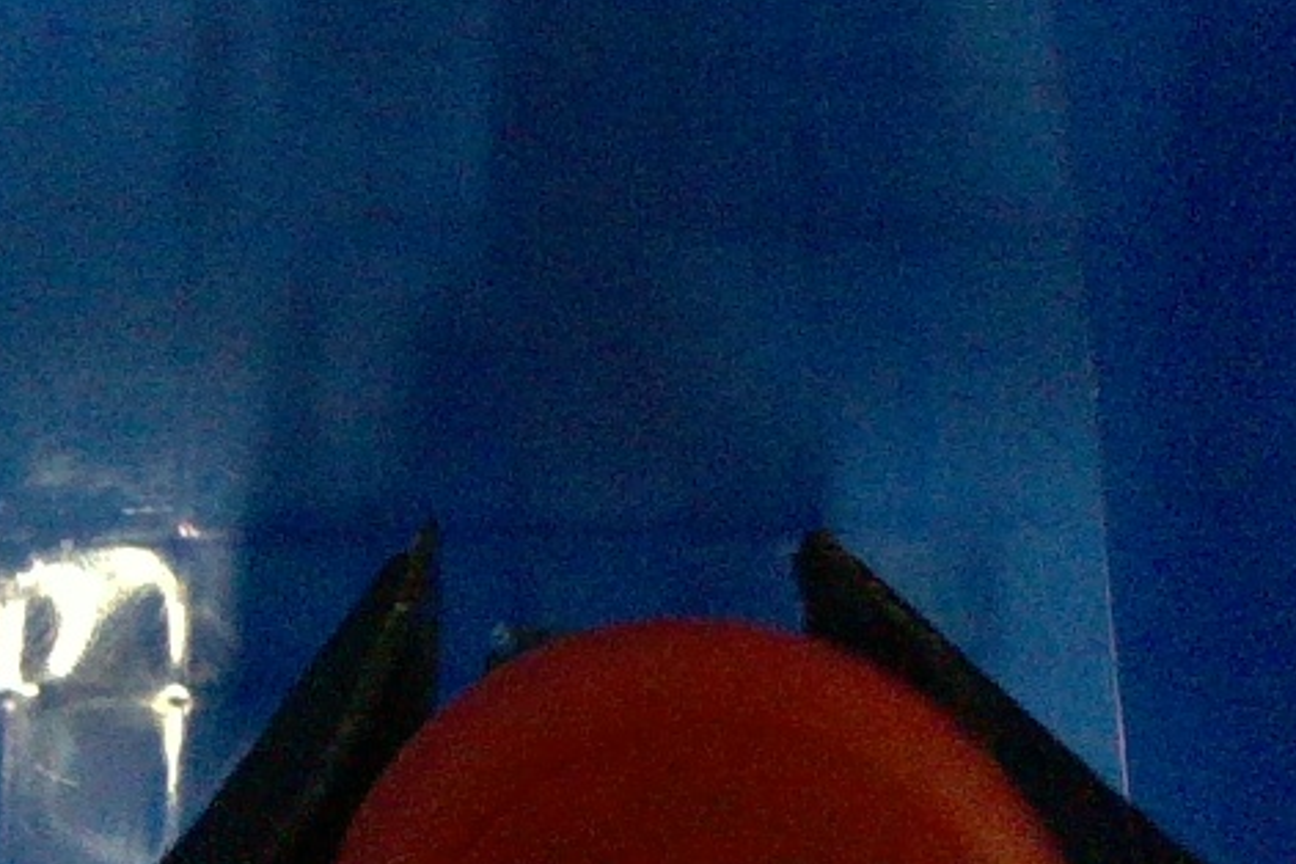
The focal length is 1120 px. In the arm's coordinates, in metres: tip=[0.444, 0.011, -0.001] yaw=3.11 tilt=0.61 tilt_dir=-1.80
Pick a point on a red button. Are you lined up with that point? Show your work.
Red button: pixel (708, 807)
Spot straight below the gripper: (610, 600)
Error right in the image: about -0.003 m
Error up in the image: about -0.005 m
Image right, in the arm's axes = (cos(yaw), sin(yaw)) = (cos(3.11), sin(3.11)) = (-1.000, 0.032)
Image up, in the arm's axes = (-sin(yaw), cos(yaw)) = (-0.032, -1.000)
Move = error right * image right + error up * image up = -0.003 * (-1.000, 0.032) + (-0.005) * (-0.032, -1.000) = (0.003, 0.005) m
New position = tip + move = (0.444, 0.011) + (0.003, 0.005) = (0.447, 0.016) m
Distance to move = sqrt(0.003^2 + 0.005^2) = 0.006 m
Lined up (within 0.02 m)? 0.006 < 0.02, so yes
